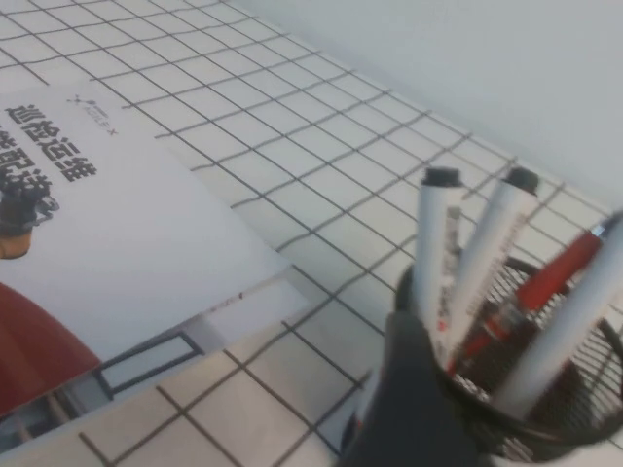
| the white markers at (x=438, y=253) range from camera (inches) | 9 |
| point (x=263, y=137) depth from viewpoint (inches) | 19 |
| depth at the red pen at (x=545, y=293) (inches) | 10 |
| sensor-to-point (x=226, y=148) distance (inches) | 18 |
